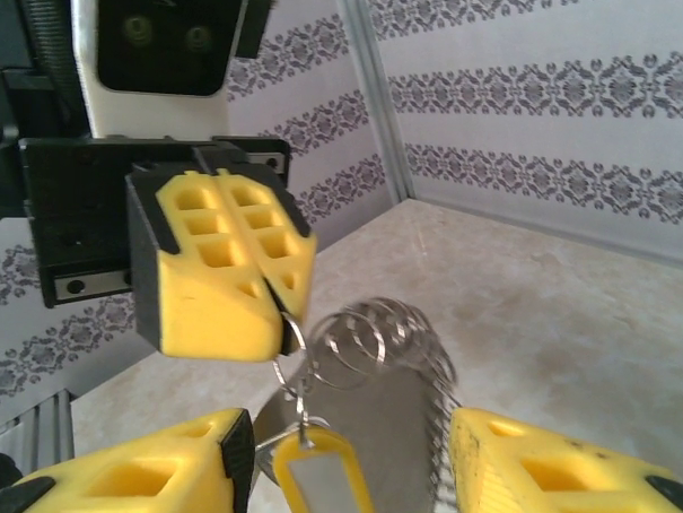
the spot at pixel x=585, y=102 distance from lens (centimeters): 56
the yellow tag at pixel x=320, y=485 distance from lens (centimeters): 12
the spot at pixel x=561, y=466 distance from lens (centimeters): 7
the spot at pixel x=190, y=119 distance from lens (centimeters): 17
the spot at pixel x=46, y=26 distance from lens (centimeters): 19
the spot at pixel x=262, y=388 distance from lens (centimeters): 58
